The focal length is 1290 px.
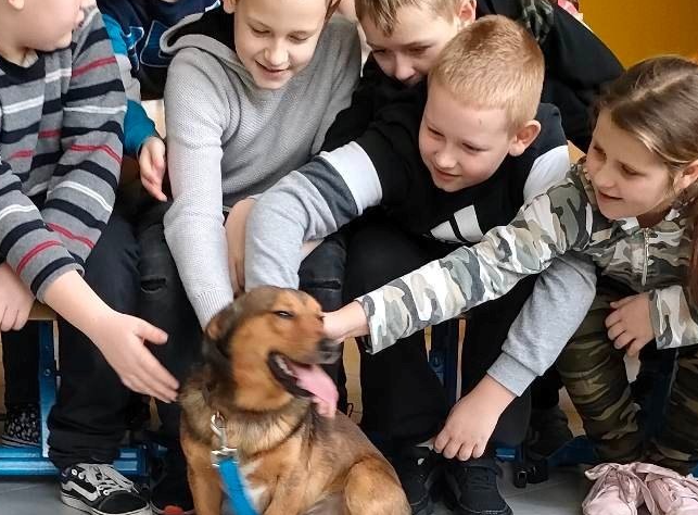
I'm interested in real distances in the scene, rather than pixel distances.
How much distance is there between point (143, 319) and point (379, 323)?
438 mm

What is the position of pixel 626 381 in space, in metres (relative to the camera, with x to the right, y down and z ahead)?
(0.52, 0.23, 2.49)

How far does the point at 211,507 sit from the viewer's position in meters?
2.09

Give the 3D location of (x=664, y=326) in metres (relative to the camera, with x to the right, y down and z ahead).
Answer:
(0.55, 0.12, 2.28)

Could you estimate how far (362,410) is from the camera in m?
2.70

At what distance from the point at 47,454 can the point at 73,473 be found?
10 cm

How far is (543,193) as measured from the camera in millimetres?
2270

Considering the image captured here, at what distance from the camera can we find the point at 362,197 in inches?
89.7

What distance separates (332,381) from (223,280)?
30 centimetres

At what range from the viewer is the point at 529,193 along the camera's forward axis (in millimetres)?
2332

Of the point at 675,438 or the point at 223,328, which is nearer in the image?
the point at 223,328

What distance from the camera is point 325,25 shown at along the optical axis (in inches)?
98.0

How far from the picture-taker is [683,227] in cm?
225

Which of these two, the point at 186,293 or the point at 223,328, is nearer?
the point at 223,328

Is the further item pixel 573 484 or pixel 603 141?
pixel 573 484

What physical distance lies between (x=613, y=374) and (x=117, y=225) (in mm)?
949

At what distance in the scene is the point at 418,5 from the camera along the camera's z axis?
2310 mm

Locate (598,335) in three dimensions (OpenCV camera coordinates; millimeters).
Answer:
(448, 137, 2370)

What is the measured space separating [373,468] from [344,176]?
0.51 metres

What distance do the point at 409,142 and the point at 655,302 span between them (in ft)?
1.67

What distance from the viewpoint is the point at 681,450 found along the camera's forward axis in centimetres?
245
